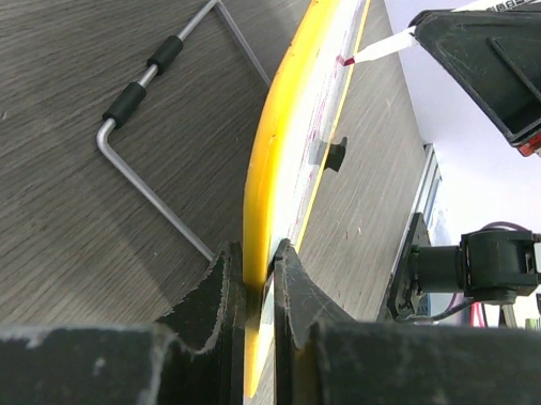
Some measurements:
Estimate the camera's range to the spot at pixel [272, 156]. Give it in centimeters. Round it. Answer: Approx. 8 centimeters.
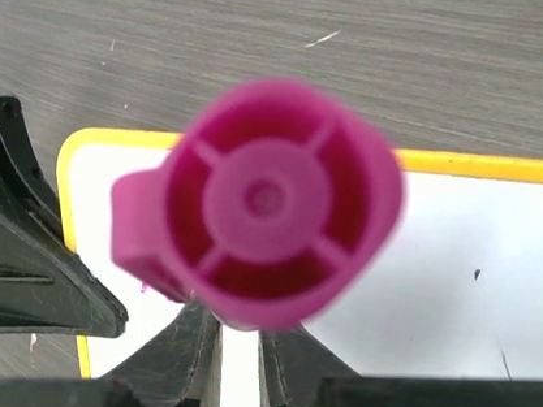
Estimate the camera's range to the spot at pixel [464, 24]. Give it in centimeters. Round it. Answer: Approx. 31 centimeters.
